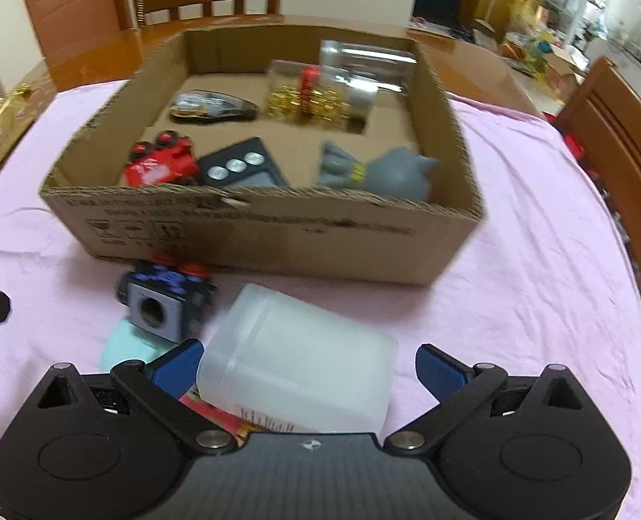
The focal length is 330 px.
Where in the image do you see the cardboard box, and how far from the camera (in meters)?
(279, 239), 0.169 meters

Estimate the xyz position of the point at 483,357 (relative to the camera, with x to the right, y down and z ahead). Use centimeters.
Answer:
(10.8, 6.4, 19.0)

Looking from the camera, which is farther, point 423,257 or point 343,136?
point 343,136

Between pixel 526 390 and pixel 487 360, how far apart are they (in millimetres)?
126

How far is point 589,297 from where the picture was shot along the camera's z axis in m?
0.214

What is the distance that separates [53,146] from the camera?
266 millimetres

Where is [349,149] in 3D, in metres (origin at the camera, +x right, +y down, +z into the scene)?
(0.024, -0.089, 0.254)

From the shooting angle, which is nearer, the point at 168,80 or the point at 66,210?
the point at 66,210

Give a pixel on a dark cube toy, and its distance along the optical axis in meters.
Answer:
[164,299], 0.144 meters

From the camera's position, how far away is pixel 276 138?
257 mm

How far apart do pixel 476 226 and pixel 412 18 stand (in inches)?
136.43

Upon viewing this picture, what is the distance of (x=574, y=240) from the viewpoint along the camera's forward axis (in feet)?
0.799

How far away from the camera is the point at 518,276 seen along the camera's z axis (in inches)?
8.71

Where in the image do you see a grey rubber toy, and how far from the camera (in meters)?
(379, 173), 0.188 meters

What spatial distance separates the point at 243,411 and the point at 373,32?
0.555m

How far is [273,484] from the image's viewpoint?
0.043 m

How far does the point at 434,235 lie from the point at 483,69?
44.6 cm

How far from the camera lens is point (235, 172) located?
218mm

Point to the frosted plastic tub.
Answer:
(298,368)

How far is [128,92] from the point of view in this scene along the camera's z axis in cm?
20.9

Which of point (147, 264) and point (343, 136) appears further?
point (343, 136)
